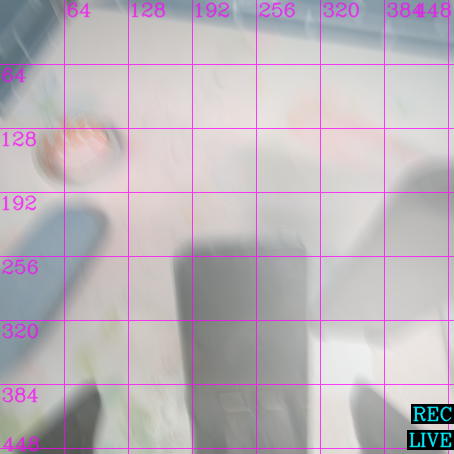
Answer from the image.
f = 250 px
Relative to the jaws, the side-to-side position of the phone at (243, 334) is 1.1 cm to the right.
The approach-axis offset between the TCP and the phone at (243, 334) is 4.0 cm.
